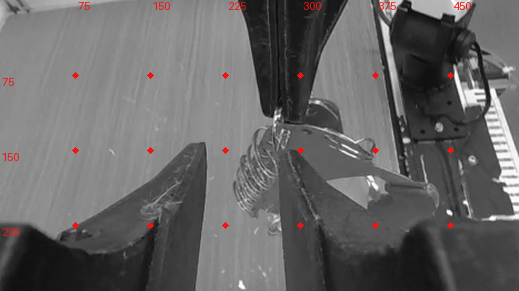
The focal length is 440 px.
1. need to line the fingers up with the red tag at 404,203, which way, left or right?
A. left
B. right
B.
